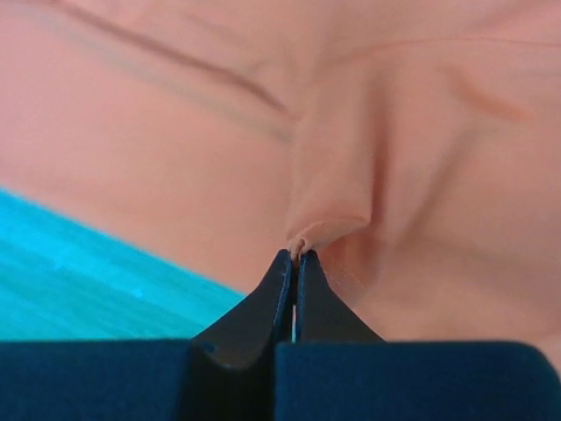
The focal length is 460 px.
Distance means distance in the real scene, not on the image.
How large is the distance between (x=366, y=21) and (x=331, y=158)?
0.184 ft

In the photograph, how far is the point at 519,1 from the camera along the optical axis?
151 millimetres

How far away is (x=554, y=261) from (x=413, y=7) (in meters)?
0.112

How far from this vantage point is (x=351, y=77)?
184mm

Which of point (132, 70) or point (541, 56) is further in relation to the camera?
point (132, 70)

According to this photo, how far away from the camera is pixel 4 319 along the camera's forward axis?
0.319 metres

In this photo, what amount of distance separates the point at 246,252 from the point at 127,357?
19.4cm

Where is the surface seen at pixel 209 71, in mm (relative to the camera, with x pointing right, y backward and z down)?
(-31, -205, -61)

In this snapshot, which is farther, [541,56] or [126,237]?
[126,237]

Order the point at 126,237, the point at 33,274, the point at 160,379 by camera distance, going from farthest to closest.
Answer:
the point at 33,274, the point at 126,237, the point at 160,379

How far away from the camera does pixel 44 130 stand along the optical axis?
0.252 m

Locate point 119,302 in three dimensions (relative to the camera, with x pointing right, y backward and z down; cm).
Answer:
(-9.2, -27.3, 5.3)

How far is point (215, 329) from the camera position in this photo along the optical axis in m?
0.089

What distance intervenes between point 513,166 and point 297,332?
126mm

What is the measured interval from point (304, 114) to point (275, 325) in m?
0.124

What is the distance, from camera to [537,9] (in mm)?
150

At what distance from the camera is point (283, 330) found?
87mm

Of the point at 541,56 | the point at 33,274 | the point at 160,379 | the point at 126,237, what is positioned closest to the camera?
the point at 160,379

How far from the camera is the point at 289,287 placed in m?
0.112

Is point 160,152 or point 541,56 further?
point 160,152

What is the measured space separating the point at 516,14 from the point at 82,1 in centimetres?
19.0

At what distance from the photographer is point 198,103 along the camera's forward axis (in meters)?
0.213

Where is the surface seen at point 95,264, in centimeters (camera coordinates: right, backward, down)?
(-10.5, -27.1, 3.1)
